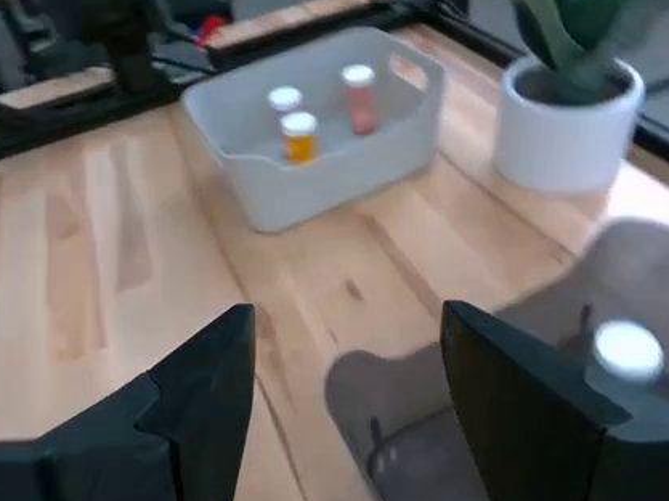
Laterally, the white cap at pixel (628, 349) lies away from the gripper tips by 131 millimetres to the right.
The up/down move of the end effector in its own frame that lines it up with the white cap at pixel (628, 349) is 69 millimetres down.
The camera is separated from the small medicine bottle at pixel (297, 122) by 420 millimetres.
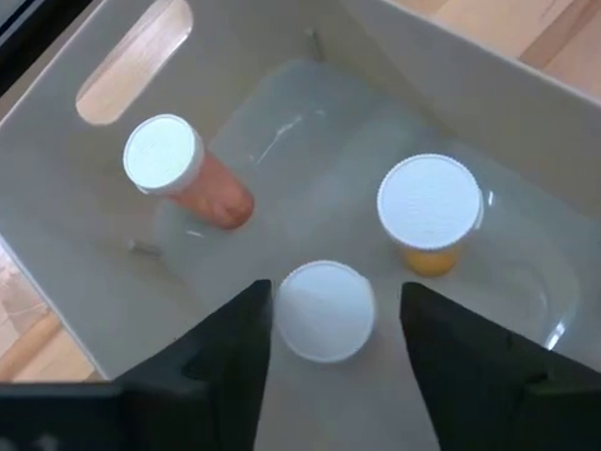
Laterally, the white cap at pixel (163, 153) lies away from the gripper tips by 56 millimetres to the left.
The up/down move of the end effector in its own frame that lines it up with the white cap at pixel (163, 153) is 32 millimetres up.
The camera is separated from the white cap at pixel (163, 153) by 136 millimetres.
